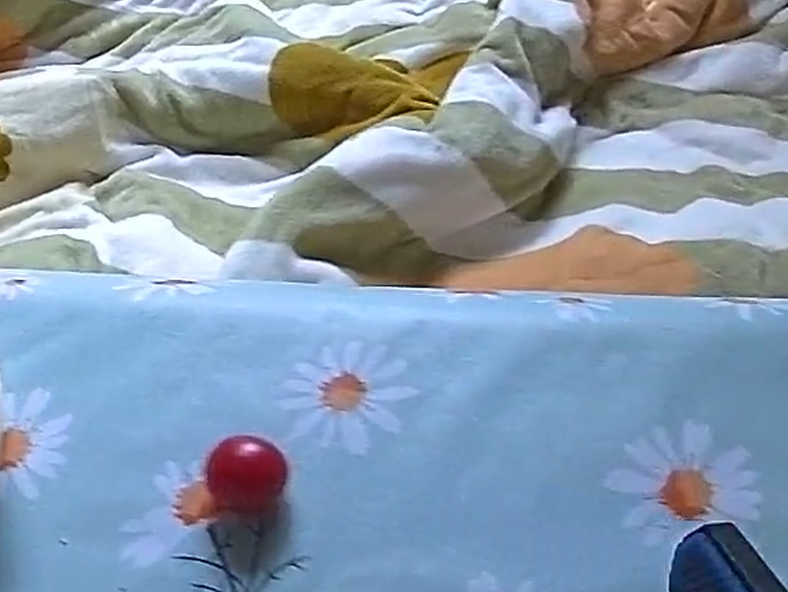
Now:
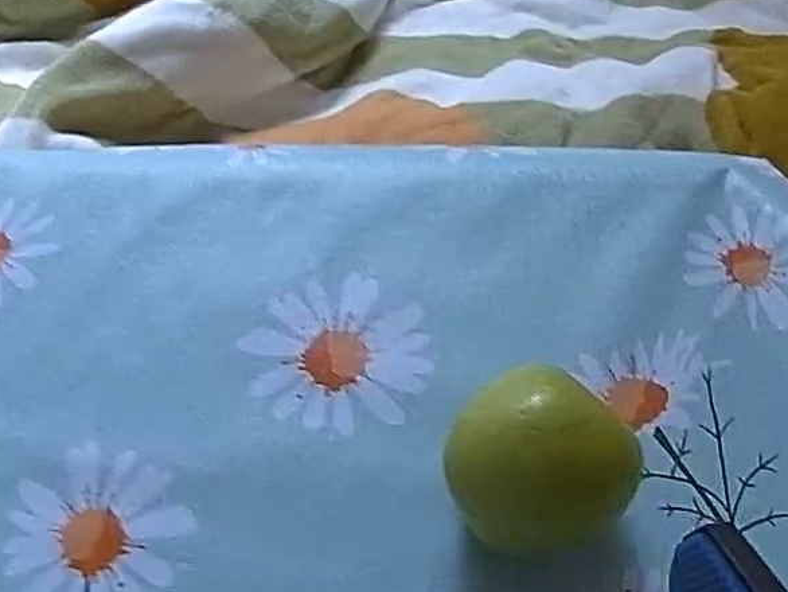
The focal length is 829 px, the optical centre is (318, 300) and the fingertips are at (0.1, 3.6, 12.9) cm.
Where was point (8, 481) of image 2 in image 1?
out of view
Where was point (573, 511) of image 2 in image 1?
out of view
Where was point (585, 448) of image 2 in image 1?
out of view
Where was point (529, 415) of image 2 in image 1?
out of view
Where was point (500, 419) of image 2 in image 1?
out of view
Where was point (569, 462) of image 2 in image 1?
out of view
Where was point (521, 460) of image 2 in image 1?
out of view
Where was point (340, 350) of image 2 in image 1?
[690, 486]
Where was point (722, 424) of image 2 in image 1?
out of view
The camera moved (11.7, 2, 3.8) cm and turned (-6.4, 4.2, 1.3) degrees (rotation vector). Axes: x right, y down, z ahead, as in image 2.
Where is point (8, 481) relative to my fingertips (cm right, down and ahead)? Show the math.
Same point in image 1: out of view, so can't triangulate
Depth ≈ 25.6 cm
Right of the camera ≈ -10.3 cm
Down from the camera ≈ 6.0 cm
Offset = (right, down, depth) − fingertips = (-10.3, 6.0, 25.6) − (0.1, 3.6, 12.9) = (-10.4, 2.4, 12.7) cm
If I closed now, would that point be between the fingertips? no
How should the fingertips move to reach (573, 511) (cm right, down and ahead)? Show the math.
Same point in image 1: out of view, so can't triangulate
Depth ≈ 19.6 cm
Right of the camera ≈ 6.4 cm
Down from the camera ≈ 5.3 cm
Offset = (right, down, depth) − fingertips = (6.4, 5.3, 19.6) − (0.1, 3.6, 12.9) = (6.3, 1.7, 6.7) cm
If I closed now, would that point be between the fingertips? no
